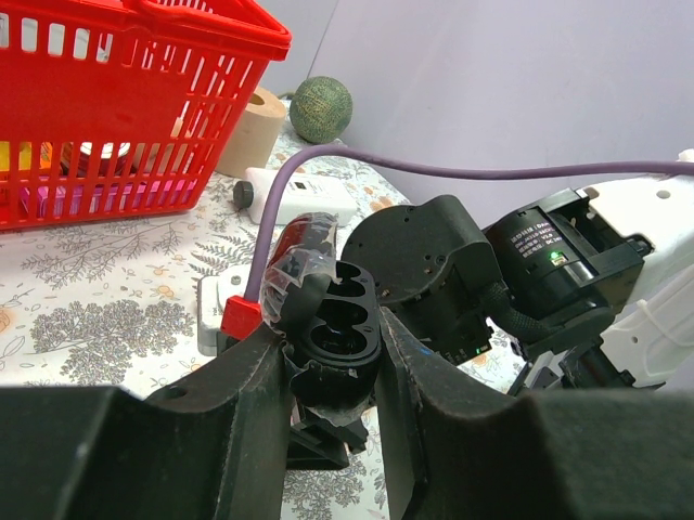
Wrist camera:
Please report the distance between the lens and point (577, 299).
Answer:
About 9.0in.
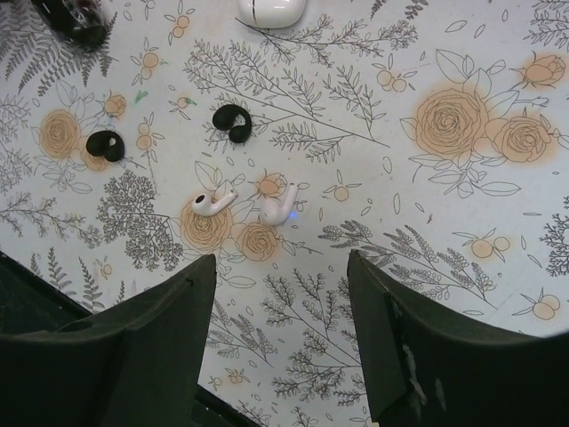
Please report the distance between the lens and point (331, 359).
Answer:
About 9.0in.
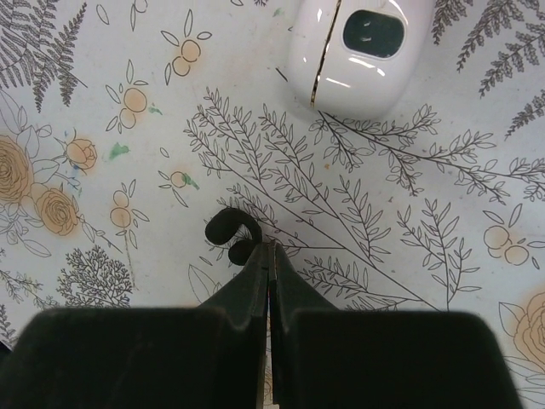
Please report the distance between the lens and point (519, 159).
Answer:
About 4.9in.
